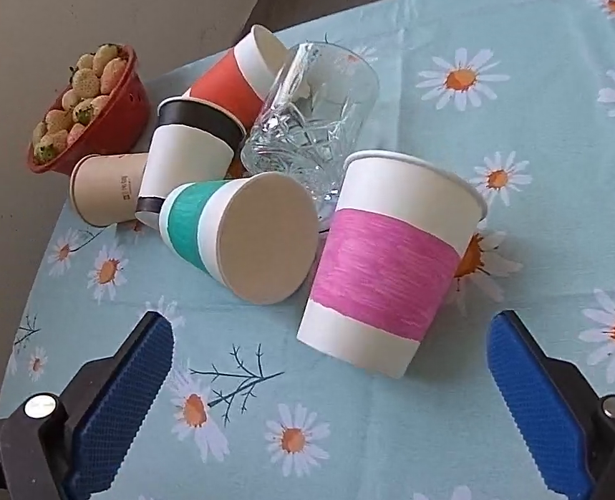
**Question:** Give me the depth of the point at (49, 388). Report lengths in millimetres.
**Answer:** About 356 mm

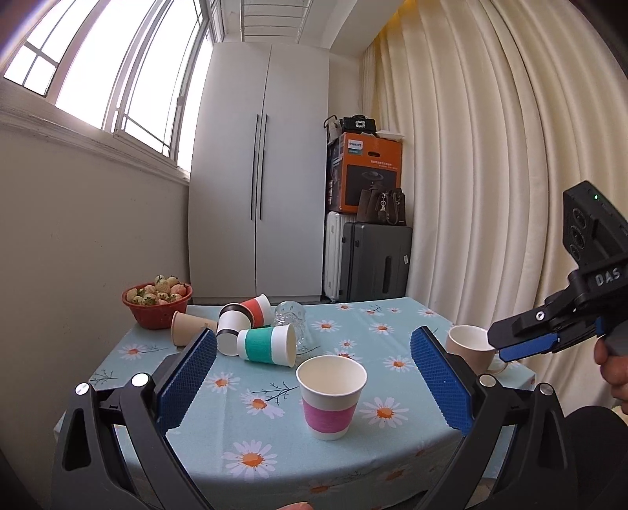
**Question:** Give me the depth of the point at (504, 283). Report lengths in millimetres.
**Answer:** About 758 mm

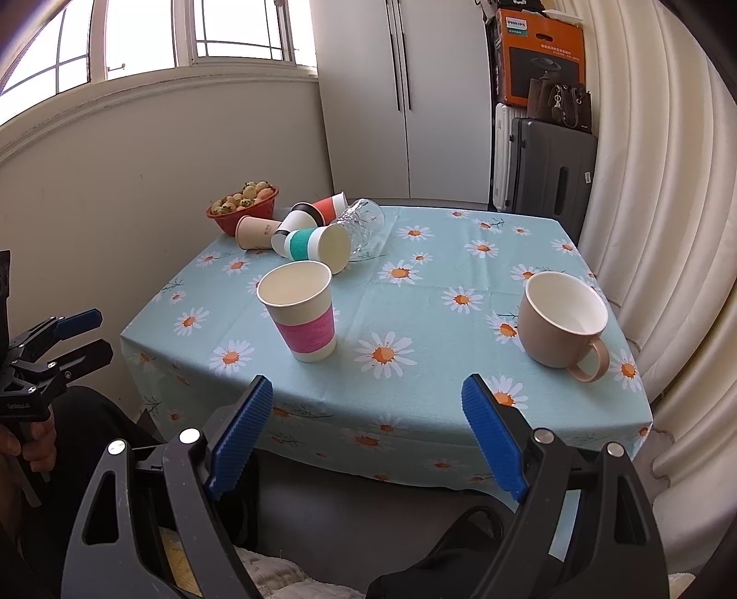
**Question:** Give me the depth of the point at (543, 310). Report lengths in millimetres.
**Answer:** About 283 mm

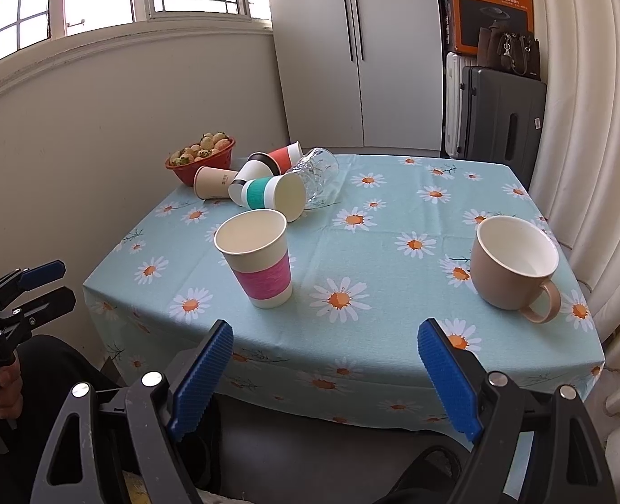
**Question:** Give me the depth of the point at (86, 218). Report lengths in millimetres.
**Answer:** About 607 mm

